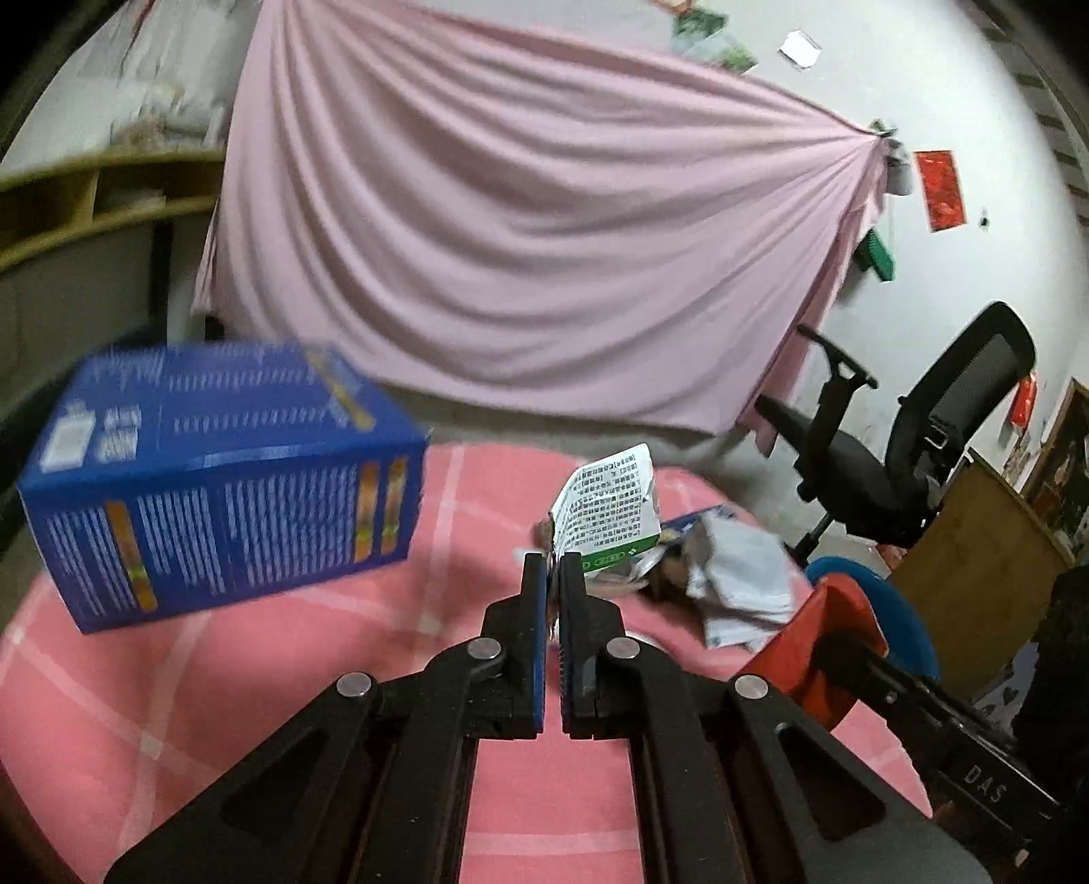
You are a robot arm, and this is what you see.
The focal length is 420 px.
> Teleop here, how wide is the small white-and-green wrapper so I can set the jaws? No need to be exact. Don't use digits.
Four centimetres.
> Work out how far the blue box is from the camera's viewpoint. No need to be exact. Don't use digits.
Twelve centimetres.
